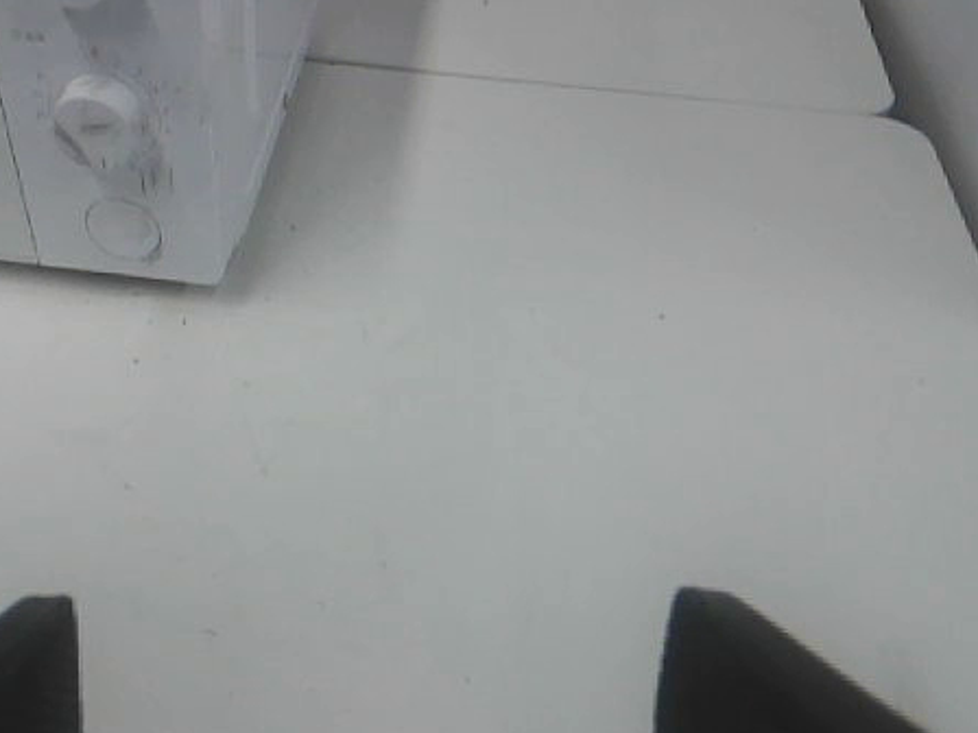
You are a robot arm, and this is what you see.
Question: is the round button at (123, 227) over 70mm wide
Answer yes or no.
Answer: no

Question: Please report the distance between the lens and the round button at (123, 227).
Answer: 520mm

